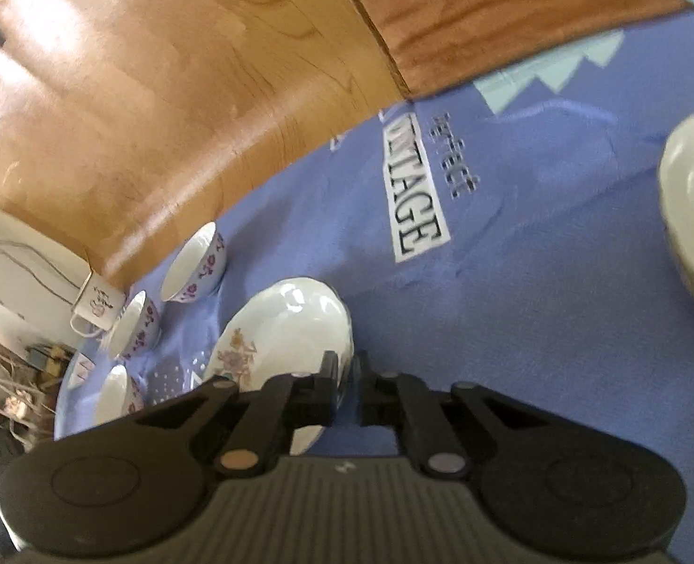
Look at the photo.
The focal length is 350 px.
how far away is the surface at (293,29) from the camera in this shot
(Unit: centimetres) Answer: 32.1 cm.
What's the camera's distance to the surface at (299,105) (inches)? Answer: 15.6 in.
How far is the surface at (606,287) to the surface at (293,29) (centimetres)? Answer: 39.4 cm.
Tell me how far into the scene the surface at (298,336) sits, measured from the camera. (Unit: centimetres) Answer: 19.0 cm.
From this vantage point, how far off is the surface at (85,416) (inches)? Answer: 17.3 in.
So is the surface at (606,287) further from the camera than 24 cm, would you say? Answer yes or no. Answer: No.
